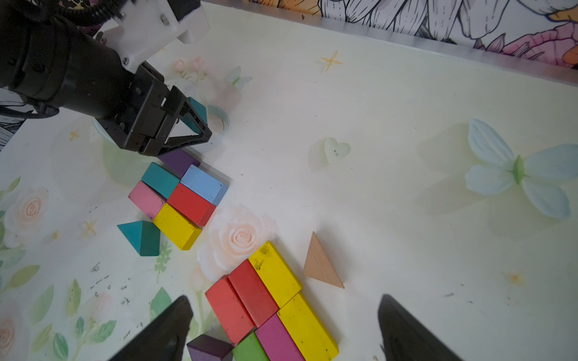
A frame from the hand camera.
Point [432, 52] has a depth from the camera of 0.268 m.
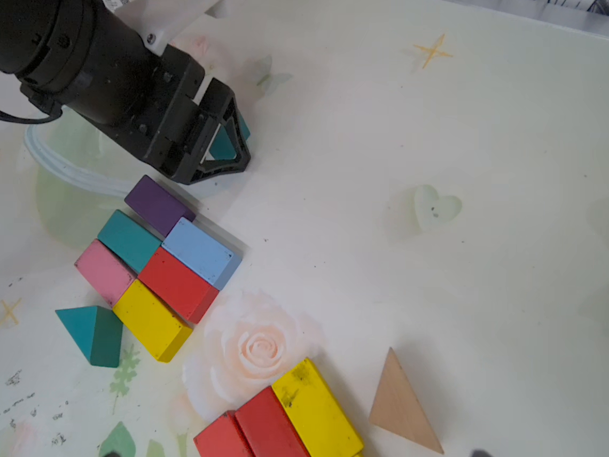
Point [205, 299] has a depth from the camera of 0.262 m.
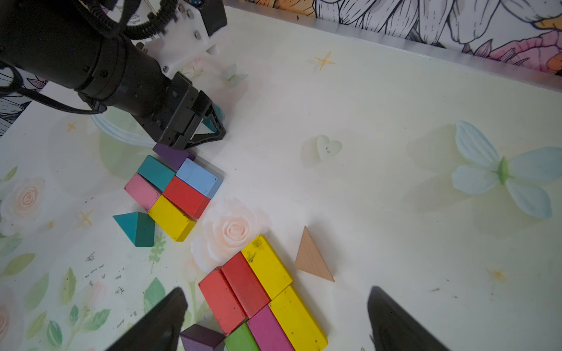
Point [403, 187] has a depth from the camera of 0.227 m.
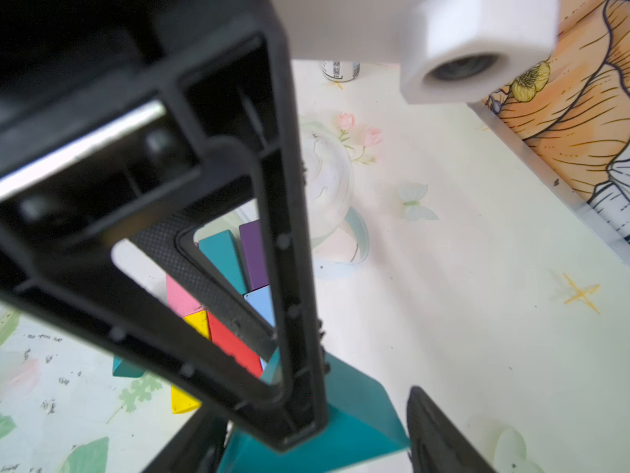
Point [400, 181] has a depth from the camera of 0.271 m.
